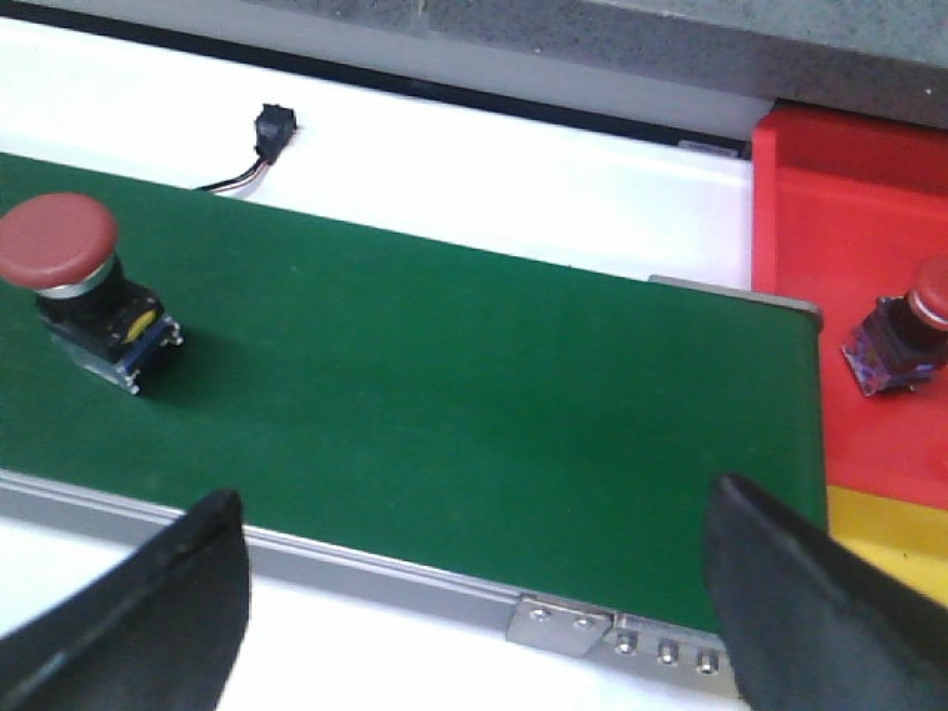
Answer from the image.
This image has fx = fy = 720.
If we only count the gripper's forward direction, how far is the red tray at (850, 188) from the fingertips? Approx. 36.3 cm.
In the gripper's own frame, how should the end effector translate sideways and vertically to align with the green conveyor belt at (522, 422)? Right by 1.9 cm / down by 6.3 cm.
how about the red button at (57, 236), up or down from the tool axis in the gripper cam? Up.
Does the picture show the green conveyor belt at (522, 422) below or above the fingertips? Above.
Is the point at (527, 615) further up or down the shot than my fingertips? Down.
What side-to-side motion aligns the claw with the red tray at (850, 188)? Right by 23.9 cm.
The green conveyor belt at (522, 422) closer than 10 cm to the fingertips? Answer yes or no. No.
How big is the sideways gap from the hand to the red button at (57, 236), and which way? Left by 13.1 cm.
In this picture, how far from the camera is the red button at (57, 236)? Approx. 22.9 cm.
